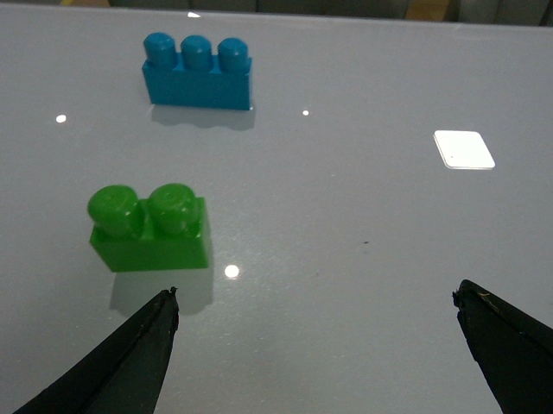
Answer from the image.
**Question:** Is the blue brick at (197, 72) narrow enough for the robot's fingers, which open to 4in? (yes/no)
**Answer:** Yes

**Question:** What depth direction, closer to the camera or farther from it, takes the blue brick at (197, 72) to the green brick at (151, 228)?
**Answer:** Closer

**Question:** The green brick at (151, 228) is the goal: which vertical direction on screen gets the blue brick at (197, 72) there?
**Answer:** Down

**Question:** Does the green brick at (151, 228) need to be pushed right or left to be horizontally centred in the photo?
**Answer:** Right

